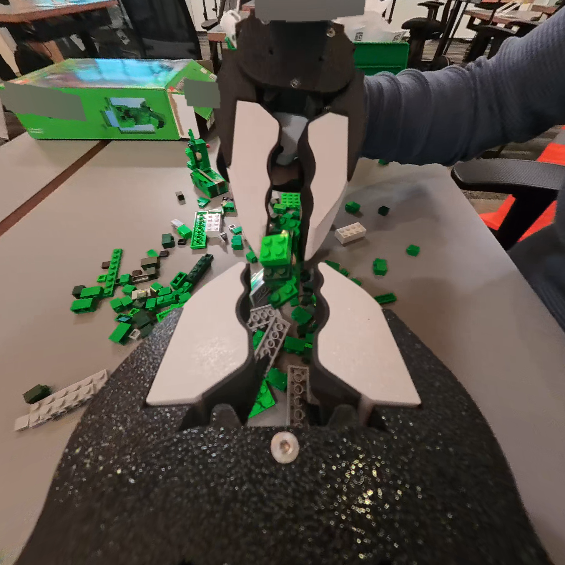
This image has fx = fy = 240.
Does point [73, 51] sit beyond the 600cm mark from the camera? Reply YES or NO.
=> NO.
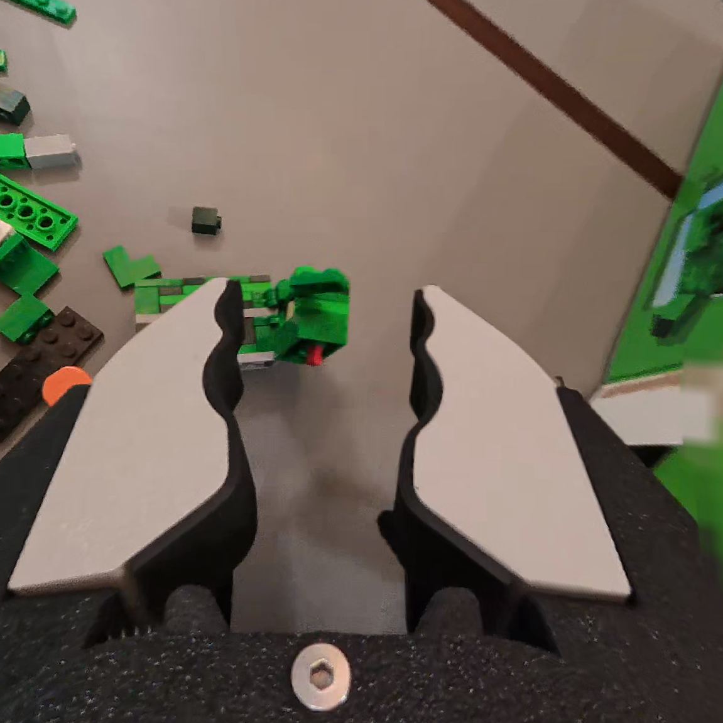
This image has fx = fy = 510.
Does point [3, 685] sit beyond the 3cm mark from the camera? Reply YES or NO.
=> YES.
